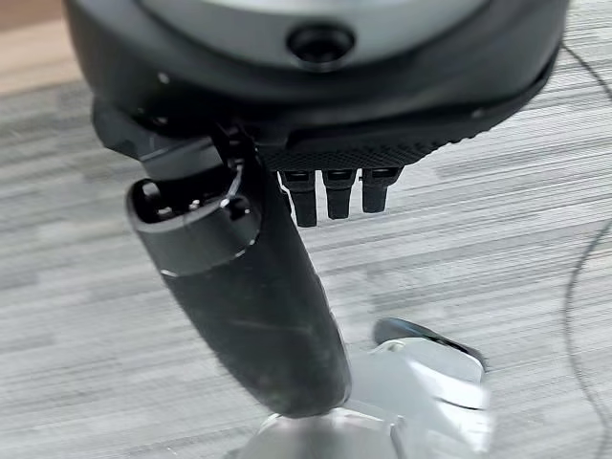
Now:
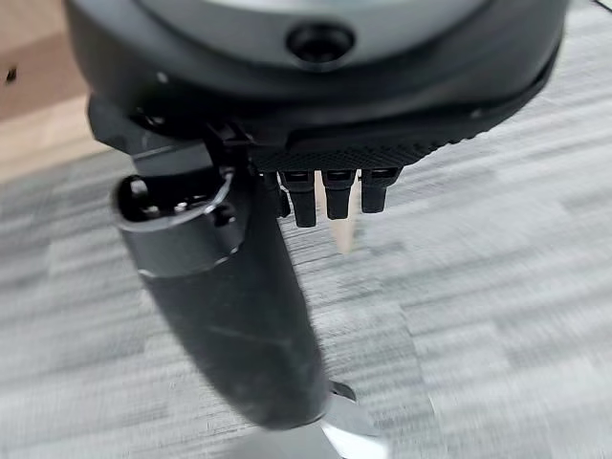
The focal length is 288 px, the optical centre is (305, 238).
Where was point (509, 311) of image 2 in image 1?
[388, 259]
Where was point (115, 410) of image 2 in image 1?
[28, 330]
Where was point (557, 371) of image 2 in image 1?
[421, 311]
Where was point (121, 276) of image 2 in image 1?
[49, 211]
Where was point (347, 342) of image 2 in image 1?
hidden
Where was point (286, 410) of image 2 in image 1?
on the gripper
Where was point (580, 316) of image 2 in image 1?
[447, 266]
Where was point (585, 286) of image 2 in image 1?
[455, 242]
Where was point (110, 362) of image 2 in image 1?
[29, 288]
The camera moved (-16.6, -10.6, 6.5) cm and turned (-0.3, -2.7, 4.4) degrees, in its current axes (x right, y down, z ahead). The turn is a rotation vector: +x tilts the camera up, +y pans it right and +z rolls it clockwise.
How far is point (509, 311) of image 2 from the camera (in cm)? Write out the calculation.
In image 1: (388, 259)
Lens distortion: small
With the camera's turn undone = (388, 259) rotated by (0.3, 2.7, -4.4) degrees = (404, 251)
Disparity in x = 404 − 509 = -105 px
Pixels from centre = 404 − 305 = 99 px
Depth = (focal length × move right − pixels from centre × move ahead) / disparity = (288 × (-16.6) − 99 × 6.5) / (-105) = (-4780.8 − 643.5) / (-105) = -5424.3 / (-105) = 51.7 cm
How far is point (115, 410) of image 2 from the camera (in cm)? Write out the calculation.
In image 1: (28, 330)
Lens distortion: small
With the camera's turn undone = (28, 330) rotated by (0.3, 2.7, -4.4) degrees = (61, 344)
Disparity in y = 344 − 410 = -66 px
Pixels from centre = 344 − 238 = 106 px
Depth = (focal length × move down − pixels from centre × move ahead) / disparity = (288 × (-10.6) − 106 × 6.5) / (-66) = (-3052.8 − 689) / (-66) = -3741.8 / (-66) = 56.7 cm
